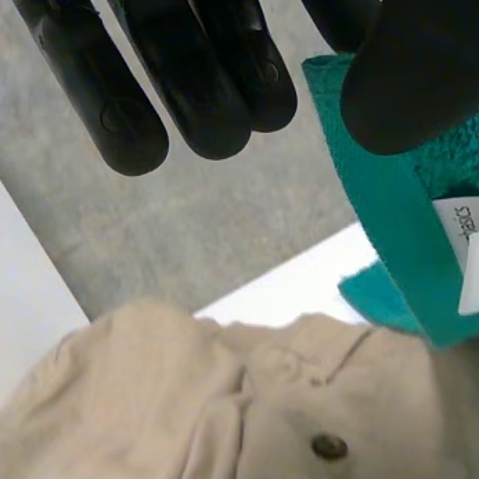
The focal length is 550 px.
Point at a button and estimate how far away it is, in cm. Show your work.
Pixel: (330, 446)
Edge pixels: (310, 443), (346, 452)
Size in the image = √((346 − 310)² + (452 − 443)²) = 37 px
Physical size ≈ 1.6 cm
Distance = focal length × physical size ÷ size in the image = 550 × 1.6 ÷ 37 = 23.8 cm
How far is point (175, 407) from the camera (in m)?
0.304
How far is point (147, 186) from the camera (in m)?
0.619
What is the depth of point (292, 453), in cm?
20.3
